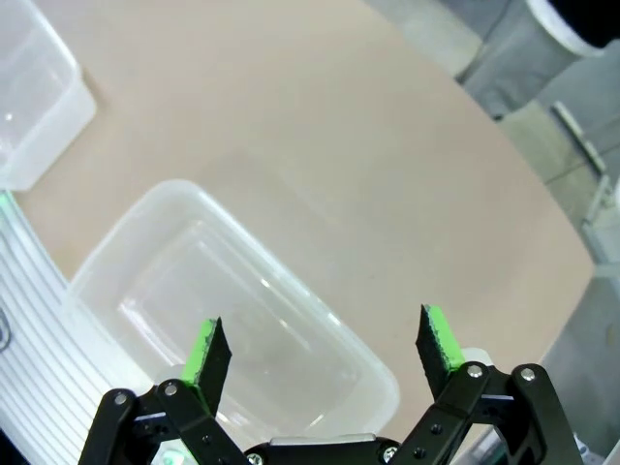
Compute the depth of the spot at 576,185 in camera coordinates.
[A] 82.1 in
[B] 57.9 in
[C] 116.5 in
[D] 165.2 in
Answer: B
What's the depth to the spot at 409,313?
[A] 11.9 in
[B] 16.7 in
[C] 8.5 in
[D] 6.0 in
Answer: B
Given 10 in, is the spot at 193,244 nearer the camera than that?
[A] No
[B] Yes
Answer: A
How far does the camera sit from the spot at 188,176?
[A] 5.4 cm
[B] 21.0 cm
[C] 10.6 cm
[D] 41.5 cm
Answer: D
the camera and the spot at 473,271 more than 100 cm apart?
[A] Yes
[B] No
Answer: B
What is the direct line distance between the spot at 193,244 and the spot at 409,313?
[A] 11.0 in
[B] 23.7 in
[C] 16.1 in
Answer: A
